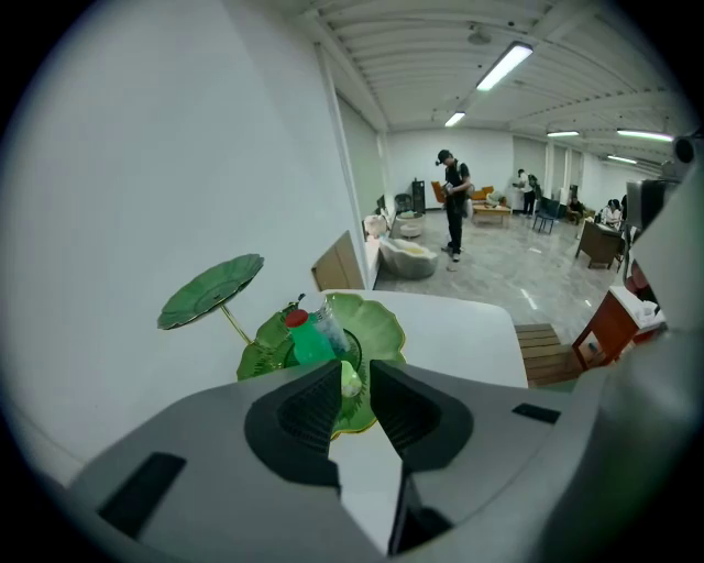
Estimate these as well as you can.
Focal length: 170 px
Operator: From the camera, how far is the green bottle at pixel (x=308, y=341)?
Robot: 140 millimetres
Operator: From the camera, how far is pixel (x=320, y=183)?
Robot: 939 millimetres
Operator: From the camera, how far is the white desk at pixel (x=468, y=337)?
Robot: 331 millimetres
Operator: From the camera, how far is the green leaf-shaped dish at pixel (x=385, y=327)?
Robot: 202 millimetres
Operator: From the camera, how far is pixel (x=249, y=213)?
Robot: 498 millimetres
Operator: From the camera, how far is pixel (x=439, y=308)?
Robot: 422 millimetres
